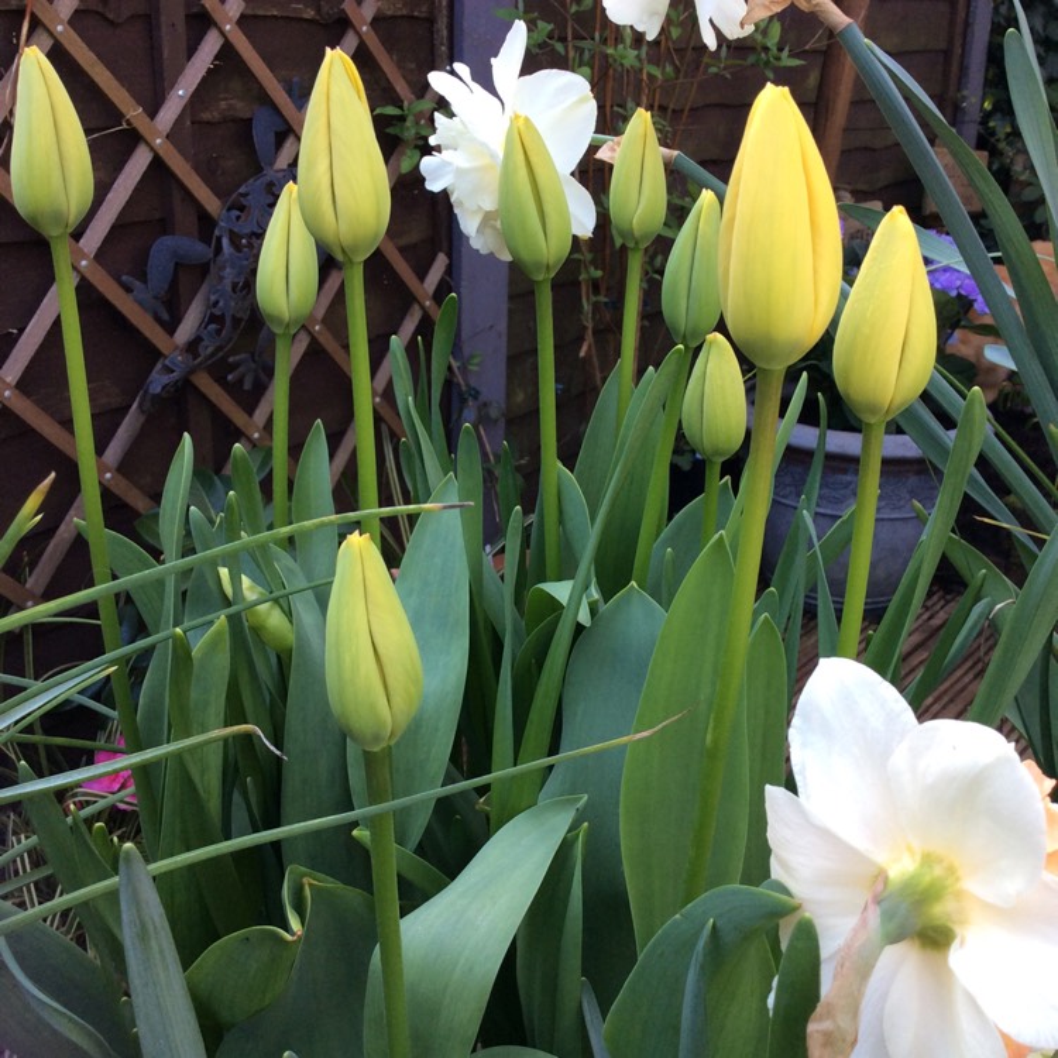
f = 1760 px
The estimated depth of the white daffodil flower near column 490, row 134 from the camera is 64.1 cm.
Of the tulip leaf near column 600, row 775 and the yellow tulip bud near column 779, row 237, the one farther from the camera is the tulip leaf.
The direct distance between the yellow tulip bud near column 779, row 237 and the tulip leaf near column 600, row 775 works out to 22.0 cm.
